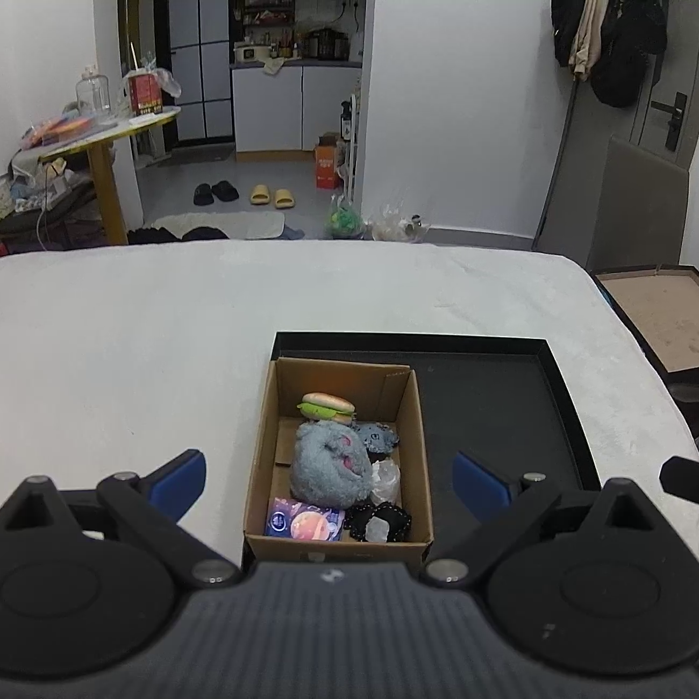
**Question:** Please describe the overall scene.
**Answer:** A cardboard box holding a fluffy grey item, a toy burger and several other small items sits at a black tray on a white-covered surface, with the dark gripper in the foreground. Behind it is a room with footwear on the floor, a cluttered table on the left and bags or clothing hanging on the right. A doorway leads to an area with white cabinets.

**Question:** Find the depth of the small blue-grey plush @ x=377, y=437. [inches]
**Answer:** roughly 16.9 inches

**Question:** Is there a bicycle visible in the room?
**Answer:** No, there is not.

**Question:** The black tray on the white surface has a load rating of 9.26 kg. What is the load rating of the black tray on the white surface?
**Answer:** The load rating of the black tray is 9.26 kg.

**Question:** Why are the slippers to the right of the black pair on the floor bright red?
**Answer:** Those slippers are yellow, not bright red.

